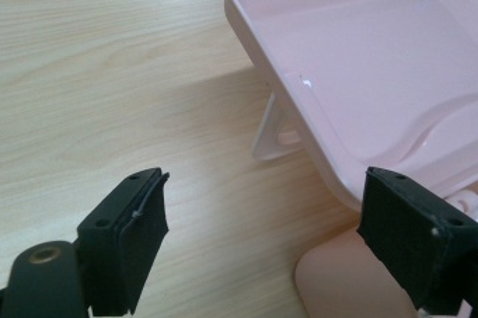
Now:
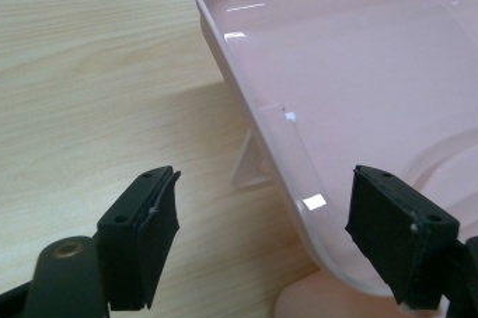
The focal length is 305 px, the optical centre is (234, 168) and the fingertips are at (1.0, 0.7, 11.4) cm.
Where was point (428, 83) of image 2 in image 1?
[425, 58]
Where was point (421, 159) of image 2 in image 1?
[421, 118]
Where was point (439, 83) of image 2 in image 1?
[436, 58]
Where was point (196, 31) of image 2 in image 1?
[212, 28]
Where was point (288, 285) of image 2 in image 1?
[308, 250]
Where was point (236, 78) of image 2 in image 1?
[263, 49]
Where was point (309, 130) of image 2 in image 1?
[324, 95]
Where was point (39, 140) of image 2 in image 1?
[77, 125]
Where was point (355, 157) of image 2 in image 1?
[365, 121]
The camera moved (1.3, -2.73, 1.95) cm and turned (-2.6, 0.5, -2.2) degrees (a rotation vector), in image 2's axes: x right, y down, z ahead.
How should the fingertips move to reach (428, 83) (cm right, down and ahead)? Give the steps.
In image 1: (425, 58)
Lens distortion: small
Without the rotation = (425, 58) rotated by (2.6, -0.5, 2.2) degrees = (429, 50)
Disparity in y = 50 − 83 = -33 px
Pixels from centre = 50 − 168 = -118 px
Depth = (focal length × move down − pixels from centre × move ahead) / disparity = (305 × (-2.73) − (-118) × 1.95) / (-33) = (-832.65 − (-230.1)) / (-33) = -602.55 / (-33) = 18.3 cm
Right of the camera = (x − centre x) × depth / focal length = (428 − 234) × 18.3 / 305 = 11.6 cm
Down from the camera = (y − centre y) × depth / focal length = (83 − 168) × 18.3 / 305 = -5.1 cm
Offset = (right, down, depth) − fingertips = (11.6, -5.1, 18.3) − (1.0, 0.7, 11.4) = (10.6, -5.8, 6.9) cm
Between the fingers? no
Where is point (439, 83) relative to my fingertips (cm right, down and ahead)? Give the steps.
In image 1: (436, 58)
Lens distortion: small
Without the rotation = (436, 58) rotated by (2.6, -0.5, 2.2) degrees = (440, 51)
Disparity in y = 51 − 83 = -32 px
Pixels from centre = 51 − 168 = -117 px
Depth = (focal length × move down − pixels from centre × move ahead) / disparity = (305 × (-2.73) − (-117) × 1.95) / (-32) = (-832.65 − (-228.15)) / (-32) = -604.5 / (-32) = 18.9 cm
Right of the camera = (x − centre x) × depth / focal length = (439 − 234) × 18.9 / 305 = 12.7 cm
Down from the camera = (y − centre y) × depth / focal length = (83 − 168) × 18.9 / 305 = -5.3 cm
Offset = (right, down, depth) − fingertips = (12.7, -5.3, 18.9) − (1.0, 0.7, 11.4) = (11.7, -6.0, 7.5) cm
Between the fingers? no
